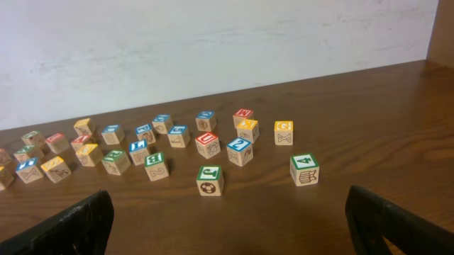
Is the block at pixel (305, 168) within a radius of 400 mm around the gripper fingertips? (yes/no)
Yes
